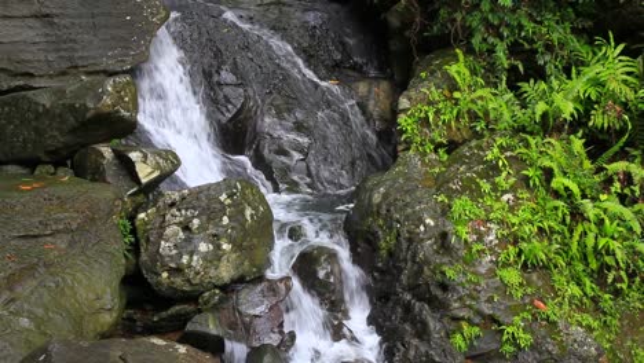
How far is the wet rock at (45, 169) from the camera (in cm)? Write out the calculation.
Opposite edges: (33, 170), (55, 170)
Real size ≈ 26.4 cm
Size in the image = 55 − 33 = 22 px
Focal length ≈ 570 px
Distance from the camera = focal length × real size ÷ size in the image = 570 × 26.4 ÷ 22 = 684.0 cm
